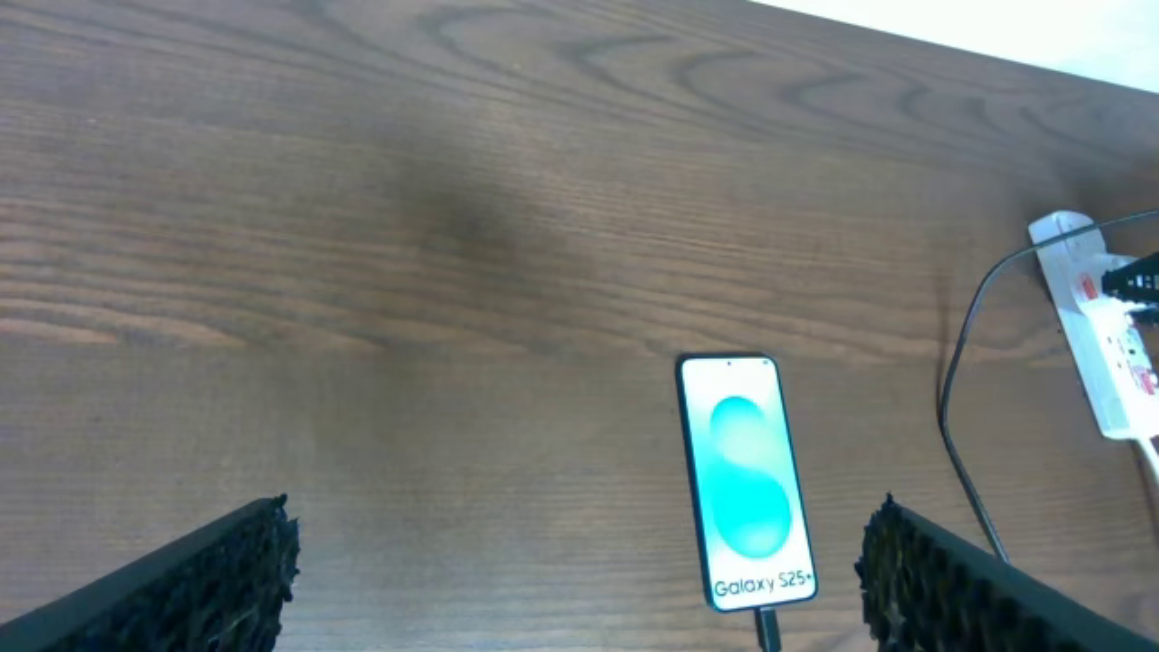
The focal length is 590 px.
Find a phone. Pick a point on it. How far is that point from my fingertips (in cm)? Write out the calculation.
Where the fingertips would meet: pixel (578, 535), depth ~ 9.5 cm
Phone: pixel (757, 567), depth ~ 36.0 cm
Forward = object depth - fingertip depth = 36.0 - 9.5 = 26.5 cm
Right of the fingertips ~ 10.7 cm
Down from the fingertips ~ 11.4 cm
Straight-line distance = sqrt(forward**2 + right**2 + down**2) = sqrt(26.5**2 + 10.7**2 + 11.4**2) = 30.8 cm
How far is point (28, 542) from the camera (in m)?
0.27
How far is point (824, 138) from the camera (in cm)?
51.6
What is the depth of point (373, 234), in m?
0.37
